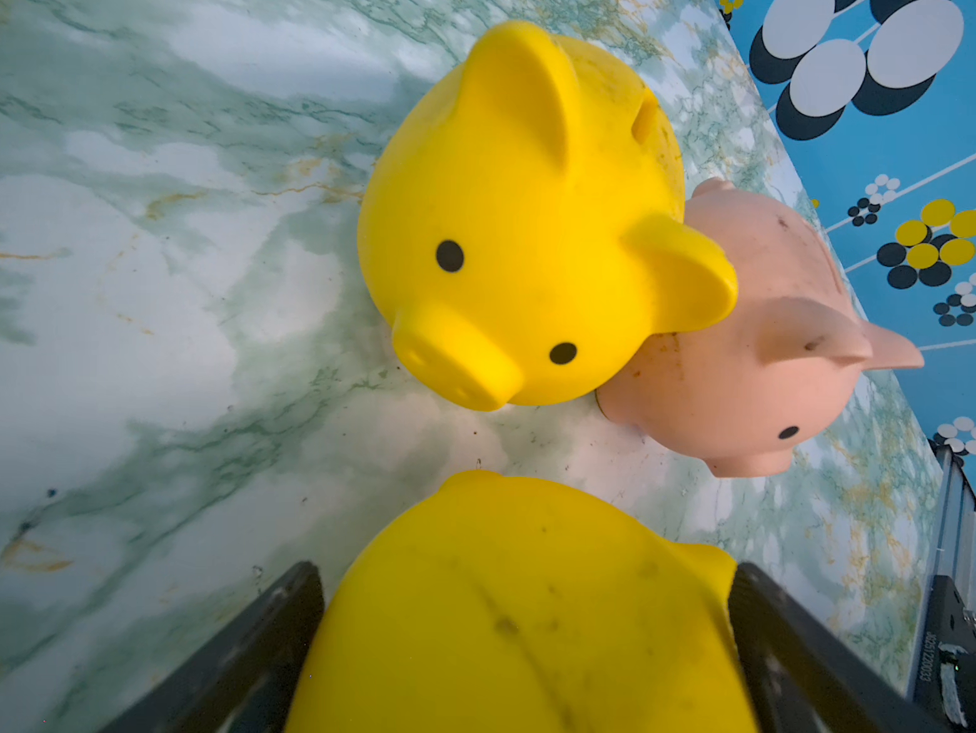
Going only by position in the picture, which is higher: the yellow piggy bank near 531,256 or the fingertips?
the yellow piggy bank near 531,256
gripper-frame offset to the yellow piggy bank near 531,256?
right 0.004 m, then up 0.060 m, then forward 0.040 m
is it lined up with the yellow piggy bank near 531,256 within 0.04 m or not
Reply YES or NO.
NO
